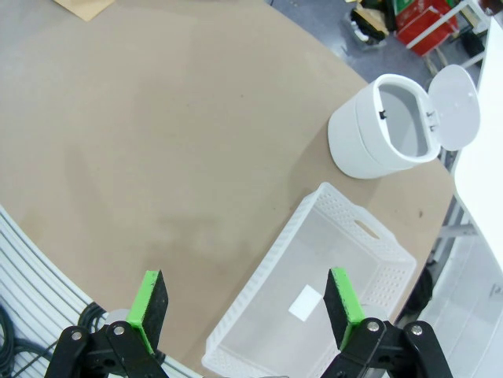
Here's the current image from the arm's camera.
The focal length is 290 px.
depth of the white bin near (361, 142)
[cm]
I'd estimate 38.0 cm.
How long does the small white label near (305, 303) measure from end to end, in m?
0.052 m or so.
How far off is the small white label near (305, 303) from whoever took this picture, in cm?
42.4 cm or so.
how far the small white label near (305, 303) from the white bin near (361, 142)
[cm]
My estimate is 25.9 cm.
